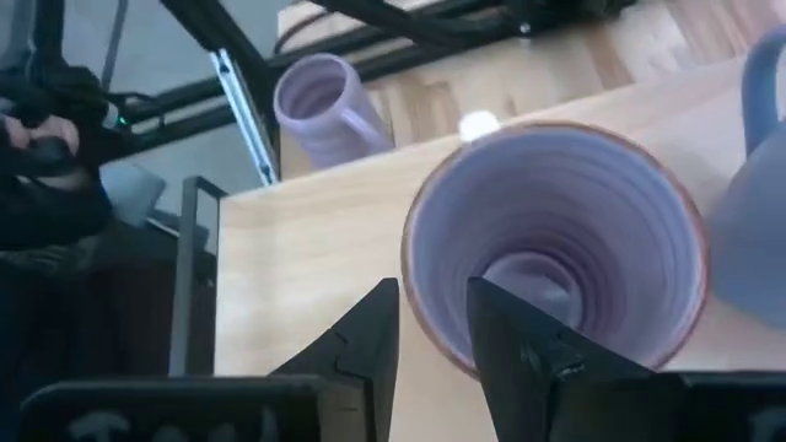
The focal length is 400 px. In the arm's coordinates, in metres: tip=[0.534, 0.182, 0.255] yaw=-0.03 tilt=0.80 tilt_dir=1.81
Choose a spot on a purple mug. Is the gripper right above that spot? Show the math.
Purple mug: at (334, 120)
Spot straight below the gripper: (472, 341)
Error right in the picture ≈ -0.109 m
Error up in the picture ≈ 0.196 m
Picture right, in the arm's axes = (cos(yaw), sin(yaw)) = (cos(-0.03), sin(-0.03)) = (1.000, -0.030)
Picture up, in the arm's axes = (-sin(yaw), cos(yaw)) = (0.030, 1.000)
Move = error right · picture right + error up · picture up = -0.109 · (1.000, -0.030) + 0.196 · (0.030, 1.000) = (-0.103, 0.199) m
New position = tip + move = (0.534, 0.182) + (-0.103, 0.199) = (0.431, 0.381) m
Length of the move = √((-0.103)² + 0.199²) = 0.224 m
Lined up (within 0.02 m)? 0.224 ≥ 0.02, so no
